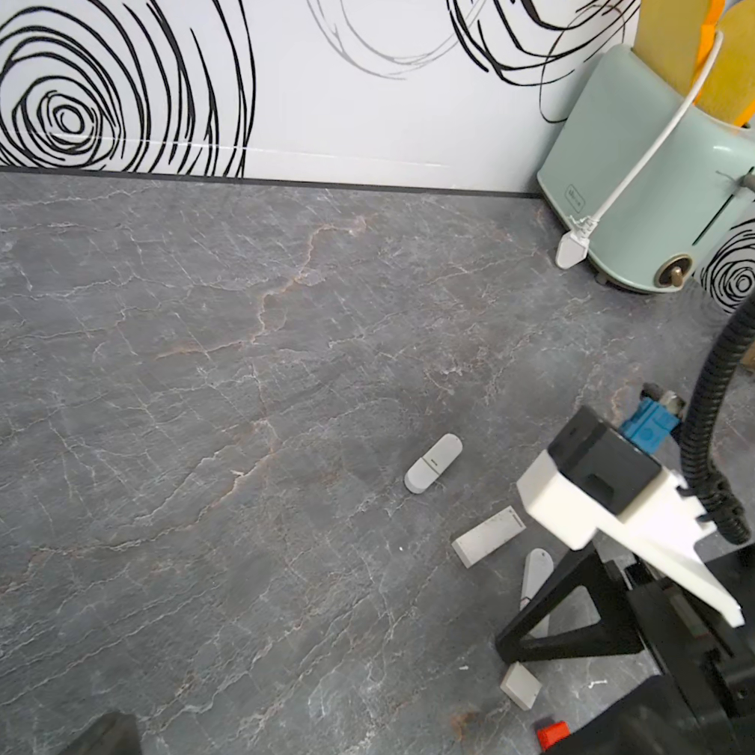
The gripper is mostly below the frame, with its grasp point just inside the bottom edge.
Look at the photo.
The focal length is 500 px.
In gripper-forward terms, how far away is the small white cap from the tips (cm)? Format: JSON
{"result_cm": 13.7}
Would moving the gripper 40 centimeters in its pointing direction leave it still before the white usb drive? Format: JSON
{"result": false}
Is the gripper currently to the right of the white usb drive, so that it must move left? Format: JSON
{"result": false}
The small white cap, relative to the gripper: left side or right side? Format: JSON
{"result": "right"}
